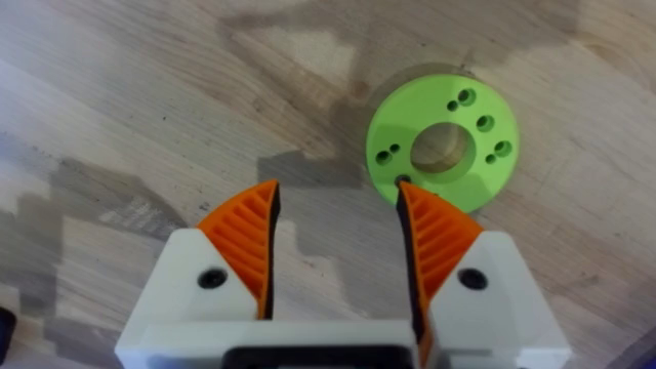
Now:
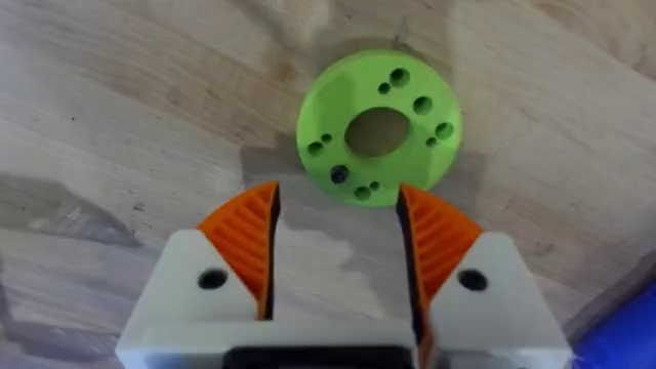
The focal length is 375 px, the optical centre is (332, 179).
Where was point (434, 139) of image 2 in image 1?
[492, 156]
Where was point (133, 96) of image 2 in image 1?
[222, 102]
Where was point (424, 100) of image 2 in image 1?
[487, 120]
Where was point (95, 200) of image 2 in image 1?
[166, 197]
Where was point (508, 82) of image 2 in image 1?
[560, 112]
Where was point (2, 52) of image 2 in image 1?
[118, 56]
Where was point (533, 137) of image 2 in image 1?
[581, 165]
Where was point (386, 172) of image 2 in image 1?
[447, 186]
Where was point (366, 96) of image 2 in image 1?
[435, 112]
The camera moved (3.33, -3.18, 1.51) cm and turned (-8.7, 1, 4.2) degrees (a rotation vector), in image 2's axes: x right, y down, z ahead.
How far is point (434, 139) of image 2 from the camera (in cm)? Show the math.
In image 1: (492, 156)
Lens distortion: small
With the camera's turn undone = (492, 156) rotated by (8.7, -1, -4.2) degrees = (484, 87)
Parallax in y = 87 − 139 = -52 px
Pixels from centre = 87 − 179 = -92 px
Depth = (focal length × move down − pixels from centre × move ahead) / parallax = (375 × (-3.18) − (-92) × 1.51) / (-52) = (-1192.5 − (-138.92)) / (-52) = -1053.58 / (-52) = 20.3 cm
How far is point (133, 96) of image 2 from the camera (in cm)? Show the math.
In image 1: (222, 102)
Lens distortion: small
With the camera's turn undone = (222, 102) rotated by (8.7, -1, -4.2) degrees = (202, 49)
Parallax in x = 202 − 133 = 69 px
Pixels from centre = 202 − 332 = -130 px
Depth = (focal length × move right − pixels from centre × move ahead) / parallax = (375 × 3.33 − (-130) × 1.51) / 69 = (1248.75 − (-196.3)) / 69 = 1445.05 / 69 = 20.9 cm
